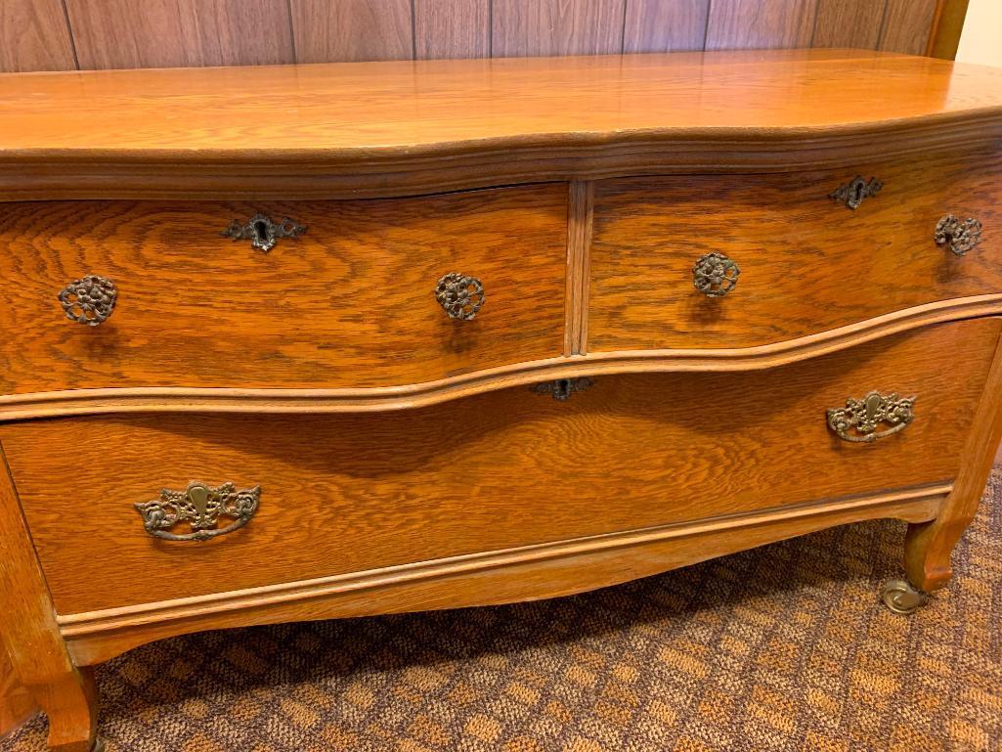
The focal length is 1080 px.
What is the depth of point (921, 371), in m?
1.152
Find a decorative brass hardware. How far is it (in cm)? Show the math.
Location: (198, 510)
Edges: (143, 518), (257, 503)
Size in the image = sqrt((257 - 143)**2 + (518 - 503)**2) = 115 px
Physical size ~ 10.9 cm
Depth = focal length * physical size / size in the image = 1080 * 10.9 / 115 = 102.4 cm
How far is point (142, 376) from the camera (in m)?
0.935
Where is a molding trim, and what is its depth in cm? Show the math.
Location: (495, 567)
Edges: (63, 634), (946, 496)
Size in the image = sqrt((946 - 63)**2 + (634 - 496)**2) = 894 px
Physical size ~ 93.2 cm
Depth = focal length * physical size / size in the image = 1080 * 93.2 / 894 = 112.6 cm
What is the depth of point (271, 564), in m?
1.052
